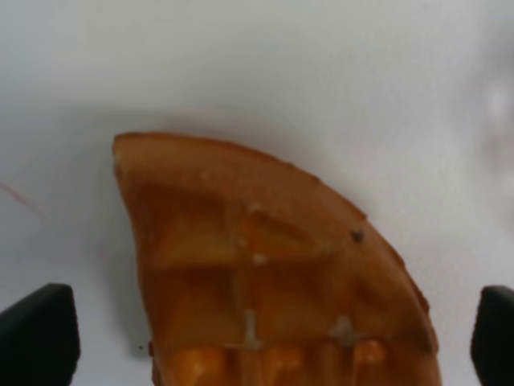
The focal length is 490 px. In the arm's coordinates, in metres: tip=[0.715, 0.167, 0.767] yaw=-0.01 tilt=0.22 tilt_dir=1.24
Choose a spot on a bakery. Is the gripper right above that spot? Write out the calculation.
Bakery: at (265, 274)
Spot straight below the gripper: (274, 314)
Offset right in the picture: about -0.002 m
Offset up in the picture: about 0.014 m
Picture right, in the arm's axes = (cos(yaw), sin(yaw)) = (cos(-0.01), sin(-0.01)) = (1.000, -0.010)
Picture up, in the arm's axes = (-sin(yaw), cos(yaw)) = (0.010, 1.000)
Move = offset right * picture right + offset up * picture up = -0.002 * (1.000, -0.010) + 0.014 * (0.010, 1.000) = (-0.002, 0.014) m
Goal = tip + move = (0.715, 0.167) + (-0.002, 0.014) = (0.713, 0.181) m
Distance to move = sqrt((-0.002)^2 + 0.014^2) = 0.014 m
Lined up (within 0.02 m)? 0.014 < 0.02, so yes
